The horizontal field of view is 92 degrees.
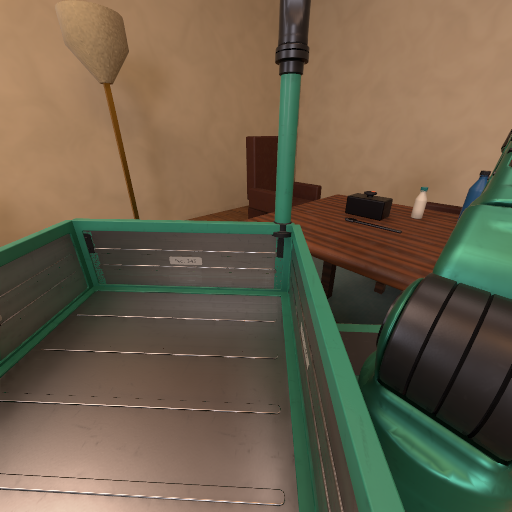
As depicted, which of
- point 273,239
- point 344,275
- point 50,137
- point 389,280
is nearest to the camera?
point 273,239

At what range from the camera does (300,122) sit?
4.729 metres

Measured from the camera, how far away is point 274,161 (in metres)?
2.707

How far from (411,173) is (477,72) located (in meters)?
1.231

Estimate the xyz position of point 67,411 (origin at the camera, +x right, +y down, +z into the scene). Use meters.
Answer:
(-0.235, 0.194, 0.307)

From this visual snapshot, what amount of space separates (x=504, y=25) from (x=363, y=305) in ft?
11.335

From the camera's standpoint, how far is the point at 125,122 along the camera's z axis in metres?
2.863

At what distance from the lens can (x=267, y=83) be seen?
400.2 cm

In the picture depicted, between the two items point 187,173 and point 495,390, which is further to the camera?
point 187,173

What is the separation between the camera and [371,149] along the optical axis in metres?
3.947

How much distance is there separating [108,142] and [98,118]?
0.793 feet

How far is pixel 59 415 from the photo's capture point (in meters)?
0.303

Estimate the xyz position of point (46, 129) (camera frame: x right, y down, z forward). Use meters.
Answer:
(-2.071, -1.250, 2.438)

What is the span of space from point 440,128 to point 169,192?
147.31 inches

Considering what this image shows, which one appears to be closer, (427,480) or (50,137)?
(427,480)

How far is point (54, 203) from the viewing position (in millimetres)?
2661

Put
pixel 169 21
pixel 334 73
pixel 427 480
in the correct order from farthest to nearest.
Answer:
1. pixel 334 73
2. pixel 169 21
3. pixel 427 480

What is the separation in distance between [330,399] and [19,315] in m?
0.473

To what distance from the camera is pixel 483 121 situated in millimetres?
2945

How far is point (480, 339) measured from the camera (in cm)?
18.4

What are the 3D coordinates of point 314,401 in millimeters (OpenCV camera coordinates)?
(60, 148, 251)

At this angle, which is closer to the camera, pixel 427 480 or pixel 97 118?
pixel 427 480

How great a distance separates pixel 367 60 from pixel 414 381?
4773mm
